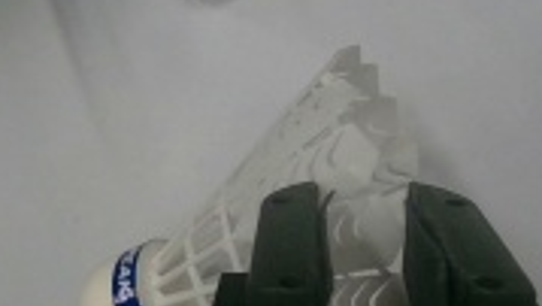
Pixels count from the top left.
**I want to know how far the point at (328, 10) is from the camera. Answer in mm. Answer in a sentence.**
The image puts the point at (328, 10) at a depth of 186 millimeters.

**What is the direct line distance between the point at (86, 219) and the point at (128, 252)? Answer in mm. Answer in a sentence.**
Between the point at (86, 219) and the point at (128, 252), the distance is 28 millimeters.

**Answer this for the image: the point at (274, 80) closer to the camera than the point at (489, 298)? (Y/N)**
N

